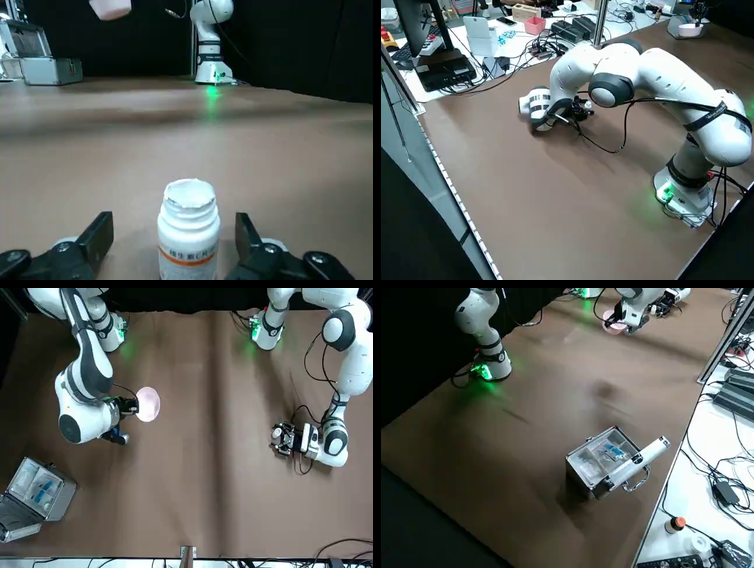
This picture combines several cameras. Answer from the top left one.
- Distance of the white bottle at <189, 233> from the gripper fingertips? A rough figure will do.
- 5 cm.
